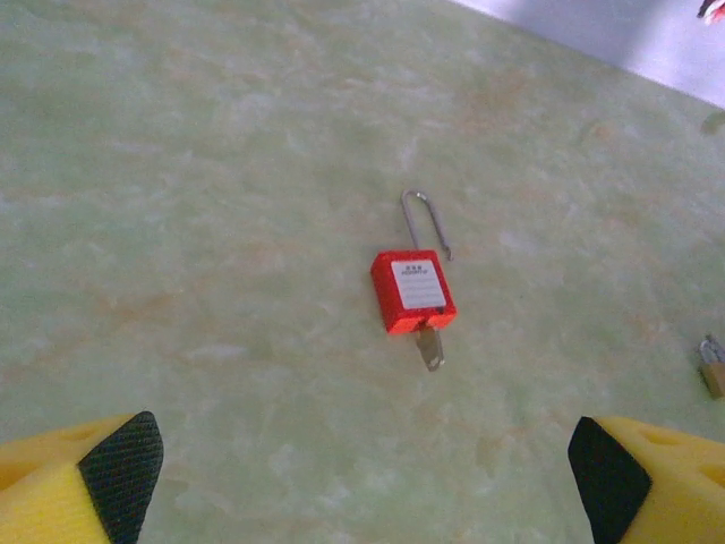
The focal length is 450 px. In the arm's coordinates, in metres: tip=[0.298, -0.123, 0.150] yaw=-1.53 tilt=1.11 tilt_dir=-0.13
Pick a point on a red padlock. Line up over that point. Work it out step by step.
Red padlock: pixel (412, 292)
Going straight down, the gripper lands at: (274, 487)
Offset right in the image ≈ 0.063 m
Offset up in the image ≈ 0.102 m
Image right, in the arm's axes = (cos(yaw), sin(yaw)) = (cos(-1.53), sin(-1.53)) = (0.041, -0.999)
Image up, in the arm's axes = (-sin(yaw), cos(yaw)) = (0.999, 0.041)
Move = offset right × image right + offset up × image up = 0.063 × (0.041, -0.999) + 0.102 × (0.999, 0.041) = (0.104, -0.059) m
New position = tip + move = (0.298, -0.123) + (0.104, -0.059) = (0.402, -0.182) m
Distance to move = √(0.104² + (-0.059)²) = 0.120 m
Already lined up (within 0.02 m)? 0.120 ≥ 0.02, so no
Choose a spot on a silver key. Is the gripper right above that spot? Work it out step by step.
Silver key: pixel (429, 349)
Going straight down, the gripper lands at: (274, 487)
Offset right in the image ≈ 0.078 m
Offset up in the image ≈ 0.075 m
Image right, in the arm's axes = (cos(yaw), sin(yaw)) = (cos(-1.53), sin(-1.53)) = (0.041, -0.999)
Image up, in the arm's axes = (-sin(yaw), cos(yaw)) = (0.999, 0.041)
Move = offset right × image right + offset up × image up = 0.078 × (0.041, -0.999) + 0.075 × (0.999, 0.041) = (0.078, -0.075) m
New position = tip + move = (0.298, -0.123) + (0.078, -0.075) = (0.376, -0.198) m
Distance to move = √(0.078² + (-0.075)²) = 0.108 m
Lined up (within 0.02 m)? 0.108 ≥ 0.02, so no
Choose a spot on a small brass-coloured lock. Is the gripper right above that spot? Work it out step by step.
Small brass-coloured lock: pixel (713, 365)
Going straight down, the gripper lands at: (274, 487)
Offset right in the image ≈ 0.301 m
Offset up in the image ≈ 0.093 m
Image right, in the arm's axes = (cos(yaw), sin(yaw)) = (cos(-1.53), sin(-1.53)) = (0.041, -0.999)
Image up, in the arm's axes = (-sin(yaw), cos(yaw)) = (0.999, 0.041)
Move = offset right × image right + offset up × image up = 0.301 × (0.041, -0.999) + 0.093 × (0.999, 0.041) = (0.105, -0.297) m
New position = tip + move = (0.298, -0.123) + (0.105, -0.297) = (0.403, -0.420) m
Distance to move = √(0.105² + (-0.297)²) = 0.315 m
Lined up (within 0.02 m)? 0.315 ≥ 0.02, so no
